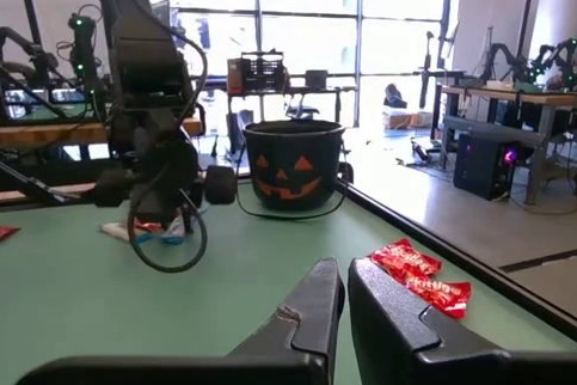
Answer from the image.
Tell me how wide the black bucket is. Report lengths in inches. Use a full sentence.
Side to side, the width of the black bucket is about 5.3 in.
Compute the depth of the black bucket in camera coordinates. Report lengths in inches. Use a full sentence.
From the viewpoint of this photo, the black bucket is 21.9 in away.
